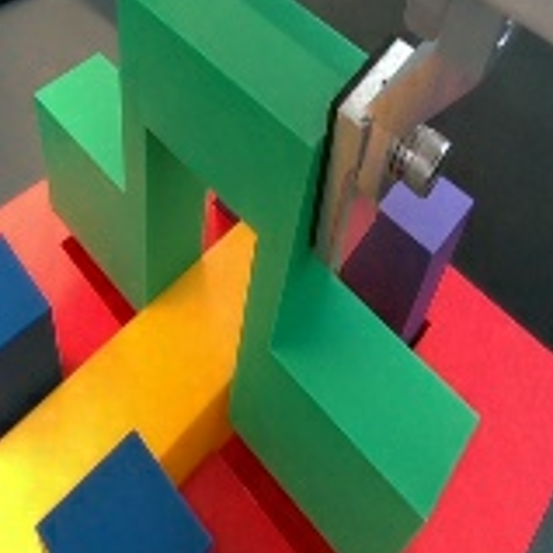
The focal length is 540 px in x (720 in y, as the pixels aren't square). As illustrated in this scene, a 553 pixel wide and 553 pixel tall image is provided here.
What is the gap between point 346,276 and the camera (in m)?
0.221

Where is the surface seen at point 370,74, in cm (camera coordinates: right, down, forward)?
(1.8, -2.9, 10.6)

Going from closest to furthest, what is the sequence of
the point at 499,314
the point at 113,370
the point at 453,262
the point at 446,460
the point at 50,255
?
the point at 446,460 < the point at 113,370 < the point at 50,255 < the point at 499,314 < the point at 453,262

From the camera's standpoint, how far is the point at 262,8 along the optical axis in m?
0.125

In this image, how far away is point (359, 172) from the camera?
10.6 cm

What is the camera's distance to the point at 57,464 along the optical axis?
0.158 metres

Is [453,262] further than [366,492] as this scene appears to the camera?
Yes

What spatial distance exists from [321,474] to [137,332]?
7.3 centimetres

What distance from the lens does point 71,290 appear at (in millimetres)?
223

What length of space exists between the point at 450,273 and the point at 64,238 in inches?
7.01

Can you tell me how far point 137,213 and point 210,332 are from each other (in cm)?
4.4

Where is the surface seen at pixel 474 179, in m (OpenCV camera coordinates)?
(0.113, -0.042, 0.325)

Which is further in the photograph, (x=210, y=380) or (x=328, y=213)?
(x=210, y=380)

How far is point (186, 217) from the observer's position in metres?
0.179

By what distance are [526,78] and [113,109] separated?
0.722 ft

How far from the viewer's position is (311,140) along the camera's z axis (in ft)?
0.344

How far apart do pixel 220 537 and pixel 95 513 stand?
0.067 meters

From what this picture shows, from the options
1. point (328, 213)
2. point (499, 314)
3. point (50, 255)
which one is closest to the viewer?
point (328, 213)

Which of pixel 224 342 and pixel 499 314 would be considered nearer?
pixel 224 342

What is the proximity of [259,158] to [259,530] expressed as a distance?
0.111 metres

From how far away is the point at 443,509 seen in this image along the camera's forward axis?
0.666ft

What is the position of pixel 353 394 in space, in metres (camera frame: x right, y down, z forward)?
(0.019, 0.023, 0.144)

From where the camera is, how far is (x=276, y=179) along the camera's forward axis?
0.114 m
